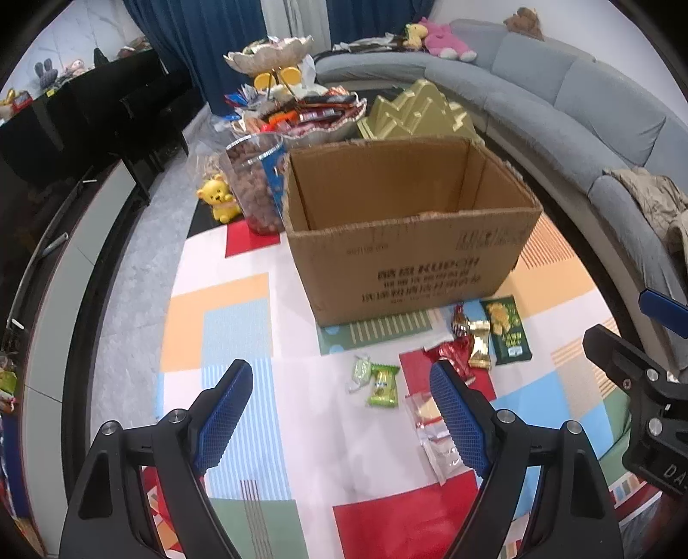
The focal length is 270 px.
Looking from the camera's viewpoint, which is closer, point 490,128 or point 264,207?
point 264,207

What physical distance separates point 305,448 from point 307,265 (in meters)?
0.19

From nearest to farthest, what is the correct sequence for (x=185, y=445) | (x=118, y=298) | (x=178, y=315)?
(x=185, y=445)
(x=178, y=315)
(x=118, y=298)

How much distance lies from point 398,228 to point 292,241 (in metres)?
0.08

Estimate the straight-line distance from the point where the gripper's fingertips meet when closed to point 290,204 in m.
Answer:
0.15

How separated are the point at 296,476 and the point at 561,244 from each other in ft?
1.77

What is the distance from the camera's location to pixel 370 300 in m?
0.27

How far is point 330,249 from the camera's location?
0.20 metres

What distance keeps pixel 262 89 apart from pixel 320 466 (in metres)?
1.06

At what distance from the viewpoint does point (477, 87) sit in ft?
3.05

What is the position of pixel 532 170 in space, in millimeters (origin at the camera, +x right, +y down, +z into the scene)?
(855, -541, 855)

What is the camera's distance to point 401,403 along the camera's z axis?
0.26 metres

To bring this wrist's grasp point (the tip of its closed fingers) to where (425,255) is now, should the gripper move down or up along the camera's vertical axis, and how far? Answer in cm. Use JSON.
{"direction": "up", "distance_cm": 6.7}

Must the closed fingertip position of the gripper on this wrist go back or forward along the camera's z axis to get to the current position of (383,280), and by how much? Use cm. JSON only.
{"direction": "forward", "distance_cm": 11.3}

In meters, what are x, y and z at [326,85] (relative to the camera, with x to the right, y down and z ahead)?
(-0.100, -1.437, 1.426)

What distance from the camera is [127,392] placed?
27.61 inches

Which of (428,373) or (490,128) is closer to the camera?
(428,373)

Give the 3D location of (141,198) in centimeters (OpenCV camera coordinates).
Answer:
(-129.4, -61.3, 127.6)

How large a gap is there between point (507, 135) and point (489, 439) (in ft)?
4.54

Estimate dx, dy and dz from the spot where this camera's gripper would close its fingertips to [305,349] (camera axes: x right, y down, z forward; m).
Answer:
(-0.042, 0.033, 0.175)

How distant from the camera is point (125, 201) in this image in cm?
108.7

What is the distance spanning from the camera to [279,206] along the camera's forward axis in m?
0.37

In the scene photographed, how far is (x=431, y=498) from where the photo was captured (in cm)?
19.9

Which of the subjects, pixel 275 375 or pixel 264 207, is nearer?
pixel 275 375

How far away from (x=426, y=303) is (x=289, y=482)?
25.4 cm

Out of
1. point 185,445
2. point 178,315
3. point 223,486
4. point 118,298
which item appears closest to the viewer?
point 185,445

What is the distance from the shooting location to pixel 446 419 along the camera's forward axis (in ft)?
0.30
